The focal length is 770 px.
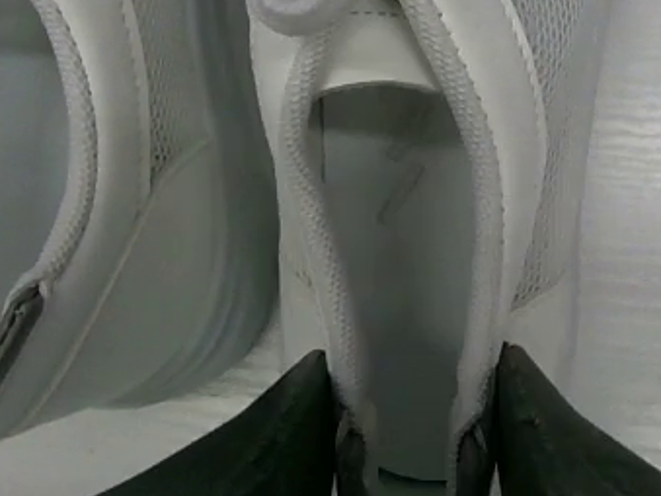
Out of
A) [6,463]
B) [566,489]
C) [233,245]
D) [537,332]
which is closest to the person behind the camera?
[566,489]

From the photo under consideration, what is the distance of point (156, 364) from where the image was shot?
0.571 feet

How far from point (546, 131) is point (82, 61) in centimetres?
8.1

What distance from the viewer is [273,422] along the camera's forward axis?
0.105 meters

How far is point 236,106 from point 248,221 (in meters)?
0.027

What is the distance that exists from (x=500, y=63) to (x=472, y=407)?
0.057 m

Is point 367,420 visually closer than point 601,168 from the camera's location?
Yes

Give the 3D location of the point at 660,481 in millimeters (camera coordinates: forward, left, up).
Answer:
(79, -36, -25)

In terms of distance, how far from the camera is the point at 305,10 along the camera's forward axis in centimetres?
11.3

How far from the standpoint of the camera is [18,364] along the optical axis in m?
0.136

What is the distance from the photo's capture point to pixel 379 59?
0.405 ft

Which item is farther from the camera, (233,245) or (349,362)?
(233,245)

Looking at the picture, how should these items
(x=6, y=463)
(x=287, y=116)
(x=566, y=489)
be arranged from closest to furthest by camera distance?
(x=566, y=489) → (x=287, y=116) → (x=6, y=463)

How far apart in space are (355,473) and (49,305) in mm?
59

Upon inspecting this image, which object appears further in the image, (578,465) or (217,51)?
(217,51)

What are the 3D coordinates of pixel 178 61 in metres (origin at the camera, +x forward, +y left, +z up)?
(0.162, 0.030, 0.038)

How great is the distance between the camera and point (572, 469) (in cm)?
8.3

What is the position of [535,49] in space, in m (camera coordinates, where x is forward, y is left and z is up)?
(0.133, -0.036, 0.035)

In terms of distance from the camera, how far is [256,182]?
0.192 m

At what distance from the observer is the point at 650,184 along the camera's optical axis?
18.7 cm

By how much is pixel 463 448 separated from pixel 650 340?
8.7 centimetres

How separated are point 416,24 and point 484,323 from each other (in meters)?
0.049

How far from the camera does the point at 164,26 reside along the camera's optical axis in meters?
0.156
